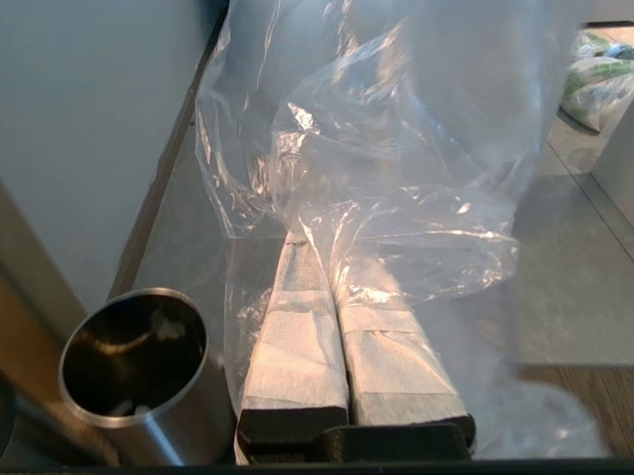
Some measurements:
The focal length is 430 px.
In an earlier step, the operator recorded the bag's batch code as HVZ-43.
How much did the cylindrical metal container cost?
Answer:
The price of the container cannot be determined from this photo.
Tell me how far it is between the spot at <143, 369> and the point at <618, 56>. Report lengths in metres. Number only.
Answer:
1.832
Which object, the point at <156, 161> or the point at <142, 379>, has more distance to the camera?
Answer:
point at <156, 161>
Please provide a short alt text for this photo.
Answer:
A gripper with tape-wrapped fingers reaches toward a clear plastic bag beside an open metal container.
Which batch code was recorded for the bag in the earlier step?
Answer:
HVZ-43
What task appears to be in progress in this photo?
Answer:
Handling a clear plastic bag
